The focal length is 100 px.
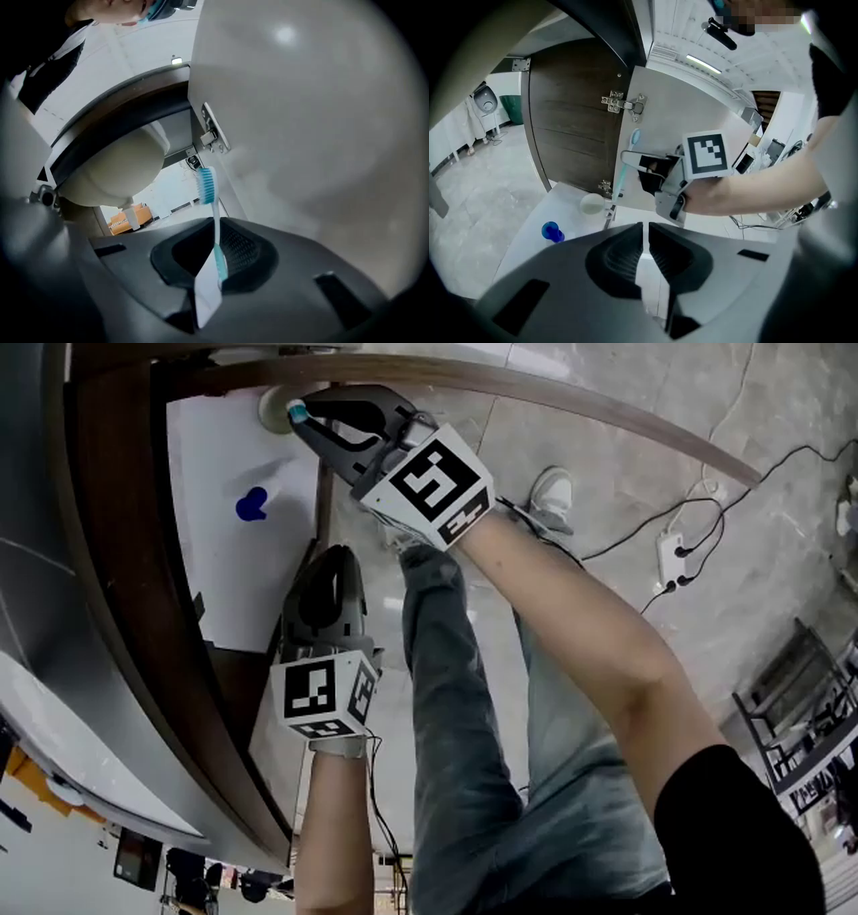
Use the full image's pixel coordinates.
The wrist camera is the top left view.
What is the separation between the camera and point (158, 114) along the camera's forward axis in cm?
13.4

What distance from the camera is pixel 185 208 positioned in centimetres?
260.8

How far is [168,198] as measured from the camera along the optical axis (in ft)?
9.545

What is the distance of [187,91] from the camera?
5.46 inches

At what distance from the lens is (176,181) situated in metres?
3.032

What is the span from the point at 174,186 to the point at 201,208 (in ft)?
4.761

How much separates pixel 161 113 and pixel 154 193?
3.085 metres

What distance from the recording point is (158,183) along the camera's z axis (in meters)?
2.908

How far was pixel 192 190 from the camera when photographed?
257.8 cm

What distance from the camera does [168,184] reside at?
2.969 metres

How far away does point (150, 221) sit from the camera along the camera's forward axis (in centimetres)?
251.5

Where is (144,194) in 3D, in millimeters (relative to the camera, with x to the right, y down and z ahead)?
(-2325, 811, 2764)

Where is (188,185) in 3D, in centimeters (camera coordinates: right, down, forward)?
(-75.7, 44.0, 258.0)

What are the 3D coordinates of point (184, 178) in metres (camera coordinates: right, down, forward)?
(-0.901, 0.247, 2.580)

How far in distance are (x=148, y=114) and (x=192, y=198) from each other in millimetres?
2640
